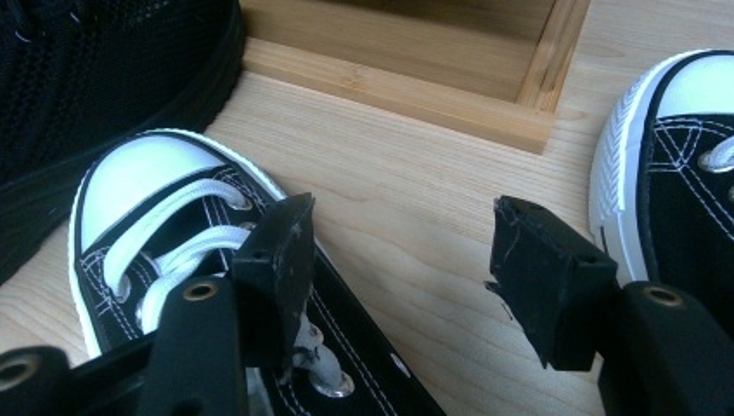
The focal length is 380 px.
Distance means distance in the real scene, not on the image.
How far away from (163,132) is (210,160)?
0.030 metres

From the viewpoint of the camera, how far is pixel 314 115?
0.711ft

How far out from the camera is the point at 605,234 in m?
0.150

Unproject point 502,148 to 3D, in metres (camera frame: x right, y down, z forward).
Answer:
(0.070, -0.030, 0.194)

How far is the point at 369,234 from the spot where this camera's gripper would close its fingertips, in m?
0.063

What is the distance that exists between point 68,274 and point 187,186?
9.7cm

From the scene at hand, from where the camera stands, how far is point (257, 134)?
0.699 ft

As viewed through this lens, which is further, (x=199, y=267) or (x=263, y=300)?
(x=199, y=267)

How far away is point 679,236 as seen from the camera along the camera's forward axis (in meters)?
0.121

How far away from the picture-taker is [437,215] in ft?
0.579

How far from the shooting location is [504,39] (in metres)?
0.232

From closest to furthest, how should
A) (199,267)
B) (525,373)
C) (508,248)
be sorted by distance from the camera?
(508,248) < (199,267) < (525,373)

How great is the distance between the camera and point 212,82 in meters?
0.215

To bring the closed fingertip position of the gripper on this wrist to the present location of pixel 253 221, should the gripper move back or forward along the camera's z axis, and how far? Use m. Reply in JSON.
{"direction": "forward", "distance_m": 0.023}

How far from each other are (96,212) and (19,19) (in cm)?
8.7

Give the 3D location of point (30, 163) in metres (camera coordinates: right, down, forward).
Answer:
(-0.149, -0.019, 0.166)

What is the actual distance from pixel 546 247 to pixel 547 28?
207mm

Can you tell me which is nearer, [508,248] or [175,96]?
[508,248]

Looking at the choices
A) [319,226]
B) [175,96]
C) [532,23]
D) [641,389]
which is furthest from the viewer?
[532,23]

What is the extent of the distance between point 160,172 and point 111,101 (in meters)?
0.073

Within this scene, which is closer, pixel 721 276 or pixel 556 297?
pixel 556 297

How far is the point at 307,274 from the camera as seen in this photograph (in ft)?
0.307

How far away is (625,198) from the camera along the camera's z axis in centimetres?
14.0

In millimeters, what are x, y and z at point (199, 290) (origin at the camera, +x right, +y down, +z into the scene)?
(-31, 16, 71)

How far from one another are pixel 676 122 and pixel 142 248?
19.7 cm

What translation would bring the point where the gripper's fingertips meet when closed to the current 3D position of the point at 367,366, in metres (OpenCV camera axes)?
(-0.008, 0.036, -0.011)

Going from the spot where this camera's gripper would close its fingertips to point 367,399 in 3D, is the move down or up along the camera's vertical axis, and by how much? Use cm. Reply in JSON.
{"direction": "down", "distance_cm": 4.2}
